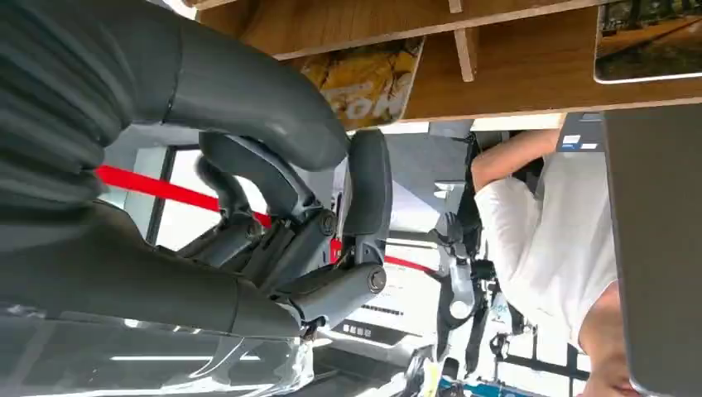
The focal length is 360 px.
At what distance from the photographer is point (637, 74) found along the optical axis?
8.4cm

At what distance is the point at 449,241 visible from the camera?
1.844 m

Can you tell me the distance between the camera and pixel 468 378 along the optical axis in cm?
177.3

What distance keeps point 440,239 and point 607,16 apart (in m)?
1.826

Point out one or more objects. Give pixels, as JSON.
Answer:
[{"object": "card", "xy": [368, 78]}]

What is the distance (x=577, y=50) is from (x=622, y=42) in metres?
0.036

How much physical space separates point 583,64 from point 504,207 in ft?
2.408

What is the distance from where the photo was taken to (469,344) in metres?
1.775

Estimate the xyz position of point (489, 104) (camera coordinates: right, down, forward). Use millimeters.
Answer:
(51, -36, 131)

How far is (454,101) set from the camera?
138mm

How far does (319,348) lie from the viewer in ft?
27.427

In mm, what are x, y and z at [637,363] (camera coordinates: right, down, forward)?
(100, 57, 125)

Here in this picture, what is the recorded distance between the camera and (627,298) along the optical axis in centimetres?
13.6

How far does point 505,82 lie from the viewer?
0.131m

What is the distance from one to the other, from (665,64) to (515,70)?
5.3cm
